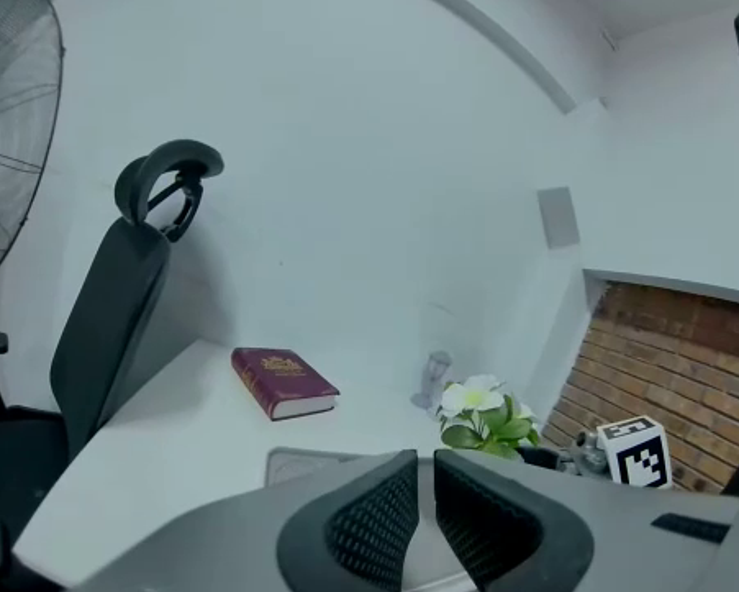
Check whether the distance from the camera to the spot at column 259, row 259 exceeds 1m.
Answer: No.
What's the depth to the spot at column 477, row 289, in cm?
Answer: 76.6cm.
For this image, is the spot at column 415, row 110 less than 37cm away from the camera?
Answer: No.
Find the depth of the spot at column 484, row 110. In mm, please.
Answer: 691mm.
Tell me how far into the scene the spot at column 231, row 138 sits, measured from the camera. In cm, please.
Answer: 57.1cm.
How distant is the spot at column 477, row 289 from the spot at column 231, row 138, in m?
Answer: 0.828m.
